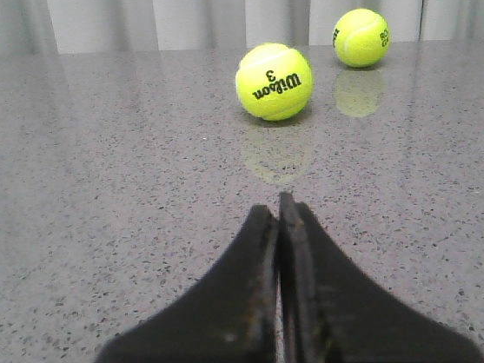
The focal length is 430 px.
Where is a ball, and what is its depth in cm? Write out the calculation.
Pixel: (273, 75)
Edge pixels: (235, 82), (312, 82)
Size in pixels = 312 - 235 = 77 px
Actual size ≈ 6.8 cm
Depth = focal length · actual size / size in pixels = 430 · 6.8 / 77 = 38.0 cm
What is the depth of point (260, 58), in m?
0.369
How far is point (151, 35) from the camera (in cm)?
66.9
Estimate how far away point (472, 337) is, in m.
0.176
